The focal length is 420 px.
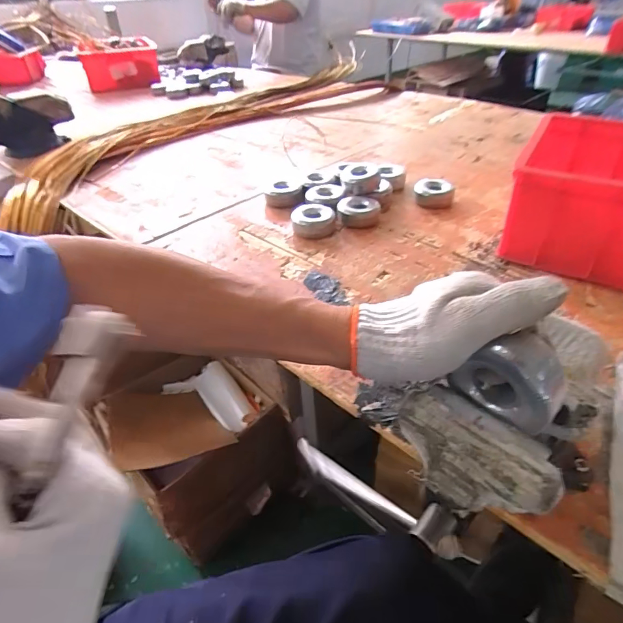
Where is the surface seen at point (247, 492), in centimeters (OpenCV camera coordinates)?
(-15.1, 43.0, 102.2)

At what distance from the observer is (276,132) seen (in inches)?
47.96

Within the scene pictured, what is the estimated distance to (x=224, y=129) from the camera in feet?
4.10

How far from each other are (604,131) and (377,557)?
74.1 cm

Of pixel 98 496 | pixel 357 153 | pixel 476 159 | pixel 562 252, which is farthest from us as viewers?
pixel 357 153

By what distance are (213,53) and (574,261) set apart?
2.12 metres

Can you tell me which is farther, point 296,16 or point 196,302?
point 296,16

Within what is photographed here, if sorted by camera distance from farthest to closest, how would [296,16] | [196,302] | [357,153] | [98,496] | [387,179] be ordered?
1. [296,16]
2. [357,153]
3. [387,179]
4. [196,302]
5. [98,496]

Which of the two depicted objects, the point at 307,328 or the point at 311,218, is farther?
the point at 311,218

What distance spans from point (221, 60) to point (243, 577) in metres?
2.24

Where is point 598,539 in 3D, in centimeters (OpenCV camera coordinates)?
(22.7, 18.0, 33.1)

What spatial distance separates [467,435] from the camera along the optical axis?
275 millimetres

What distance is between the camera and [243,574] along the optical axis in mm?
469

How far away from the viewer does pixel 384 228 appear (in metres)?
0.73

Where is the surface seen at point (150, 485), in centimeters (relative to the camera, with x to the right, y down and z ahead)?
(-30.9, 33.4, 83.5)

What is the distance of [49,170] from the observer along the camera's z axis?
1.12m

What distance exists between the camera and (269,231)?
2.478 feet

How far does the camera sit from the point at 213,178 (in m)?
0.98

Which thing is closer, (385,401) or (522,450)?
(522,450)

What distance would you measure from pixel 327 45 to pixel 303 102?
3.200 feet

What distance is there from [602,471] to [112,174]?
1.08m

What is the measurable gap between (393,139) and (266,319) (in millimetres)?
943

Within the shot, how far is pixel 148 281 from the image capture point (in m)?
0.30
